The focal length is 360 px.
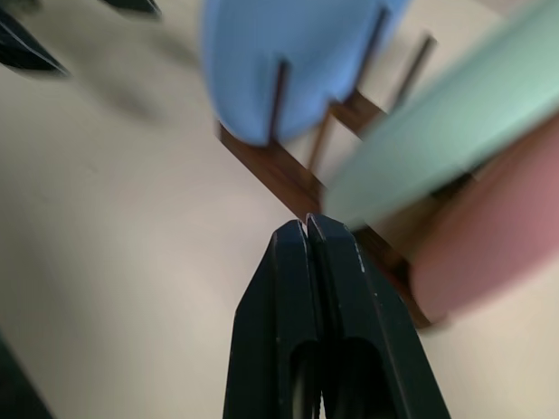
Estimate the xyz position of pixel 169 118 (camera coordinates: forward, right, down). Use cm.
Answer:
(29.7, -9.2, -7.7)

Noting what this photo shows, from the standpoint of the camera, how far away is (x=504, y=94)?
0.355 feet

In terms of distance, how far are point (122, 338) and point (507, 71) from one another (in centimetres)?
22.6

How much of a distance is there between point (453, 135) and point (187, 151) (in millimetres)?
215

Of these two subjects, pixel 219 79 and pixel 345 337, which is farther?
pixel 219 79

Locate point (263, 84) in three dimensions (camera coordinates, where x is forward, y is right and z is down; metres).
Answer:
(0.233, -0.010, -0.082)

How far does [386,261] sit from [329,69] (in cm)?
15.5

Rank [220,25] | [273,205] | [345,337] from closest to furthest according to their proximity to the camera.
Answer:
[345,337]
[220,25]
[273,205]

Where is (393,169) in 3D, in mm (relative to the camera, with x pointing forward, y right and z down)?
(127, 40, -14)

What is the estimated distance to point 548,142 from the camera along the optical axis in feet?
0.34

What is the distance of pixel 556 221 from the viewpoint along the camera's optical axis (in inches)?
4.09

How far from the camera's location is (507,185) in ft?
0.38

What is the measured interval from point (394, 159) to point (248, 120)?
12.8cm

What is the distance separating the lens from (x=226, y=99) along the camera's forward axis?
0.20 m

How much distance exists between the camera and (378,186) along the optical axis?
13.2cm

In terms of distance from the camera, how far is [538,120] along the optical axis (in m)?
0.11

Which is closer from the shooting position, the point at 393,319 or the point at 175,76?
the point at 393,319

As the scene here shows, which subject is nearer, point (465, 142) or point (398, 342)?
point (398, 342)

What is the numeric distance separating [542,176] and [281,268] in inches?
3.46

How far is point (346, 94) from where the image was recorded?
0.30 metres

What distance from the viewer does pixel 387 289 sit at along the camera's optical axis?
0.07 m

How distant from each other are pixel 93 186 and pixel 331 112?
0.580 feet

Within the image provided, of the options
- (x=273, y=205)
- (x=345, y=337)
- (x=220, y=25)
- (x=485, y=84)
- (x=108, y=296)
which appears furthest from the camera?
(x=273, y=205)
